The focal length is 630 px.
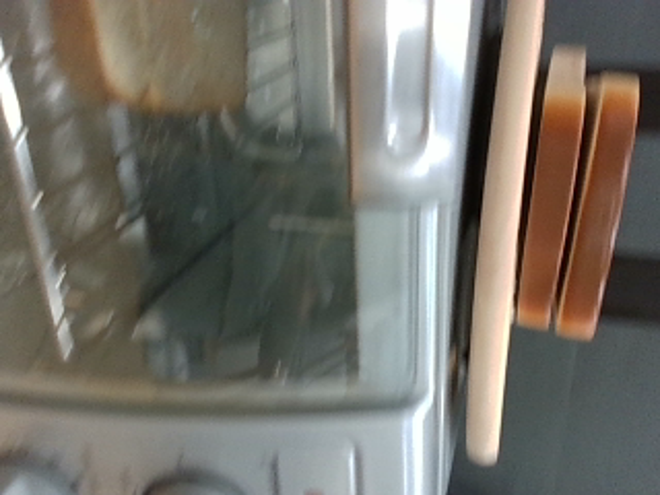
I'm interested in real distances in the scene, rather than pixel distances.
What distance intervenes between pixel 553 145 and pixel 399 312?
75 millimetres

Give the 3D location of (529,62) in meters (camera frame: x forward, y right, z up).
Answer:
(0.202, 0.060, 0.058)

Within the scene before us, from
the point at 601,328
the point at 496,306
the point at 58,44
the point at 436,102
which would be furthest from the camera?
the point at 601,328

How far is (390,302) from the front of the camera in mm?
182

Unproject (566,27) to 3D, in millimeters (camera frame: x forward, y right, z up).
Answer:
(444, 158, 151)

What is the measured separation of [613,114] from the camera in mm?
202

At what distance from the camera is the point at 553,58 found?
0.811 feet

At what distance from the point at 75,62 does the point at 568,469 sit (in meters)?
0.544

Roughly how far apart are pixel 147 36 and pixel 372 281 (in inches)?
4.14

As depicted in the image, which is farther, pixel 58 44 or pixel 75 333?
pixel 75 333

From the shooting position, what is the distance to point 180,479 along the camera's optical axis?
201mm

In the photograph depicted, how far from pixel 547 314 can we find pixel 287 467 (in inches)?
4.13

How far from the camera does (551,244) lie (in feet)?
0.698

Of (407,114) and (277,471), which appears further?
(277,471)

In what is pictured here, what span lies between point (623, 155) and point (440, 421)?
0.341 ft

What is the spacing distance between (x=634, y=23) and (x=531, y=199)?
0.287m

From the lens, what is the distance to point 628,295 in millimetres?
294

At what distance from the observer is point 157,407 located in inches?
7.75

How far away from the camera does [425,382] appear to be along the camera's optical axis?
0.633ft

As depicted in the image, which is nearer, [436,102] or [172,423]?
[436,102]

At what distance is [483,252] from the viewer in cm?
20.3

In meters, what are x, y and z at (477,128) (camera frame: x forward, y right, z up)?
(0.206, 0.045, 0.038)

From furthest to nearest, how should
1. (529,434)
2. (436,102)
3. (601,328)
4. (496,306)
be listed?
(529,434) → (601,328) → (496,306) → (436,102)
